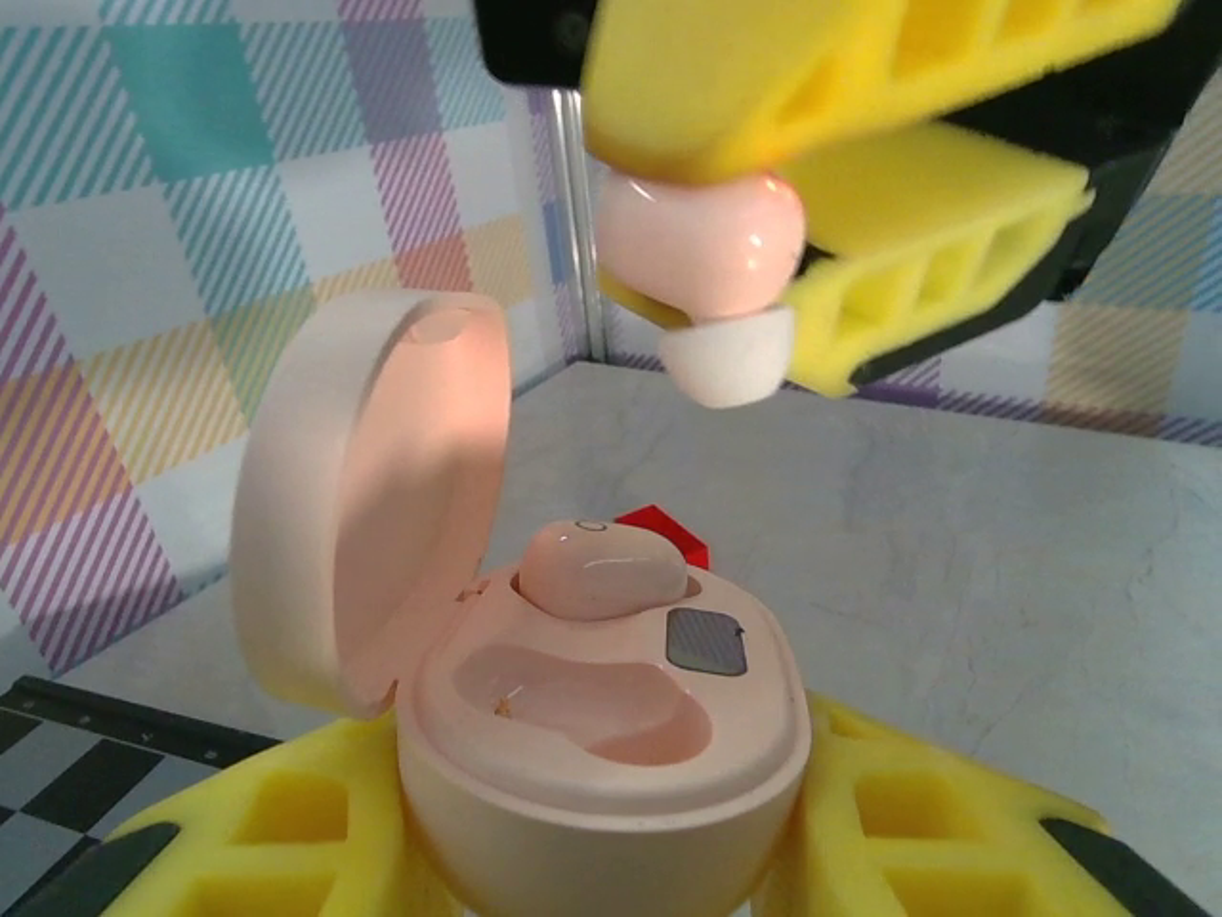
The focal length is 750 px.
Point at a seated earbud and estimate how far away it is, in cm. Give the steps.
Location: (587, 572)
Edges: (520, 571), (686, 571)
Apparent size = 686 - 520 = 166 px
Physical size ≈ 2.0 cm
Depth = focal length × physical size / apparent size = 750 × 2.0 / 166 = 9.0 cm
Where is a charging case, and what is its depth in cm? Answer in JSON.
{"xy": [600, 768], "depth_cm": 5.7}
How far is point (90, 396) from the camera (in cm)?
45.9
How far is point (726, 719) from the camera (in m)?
0.065
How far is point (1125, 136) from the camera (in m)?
0.100
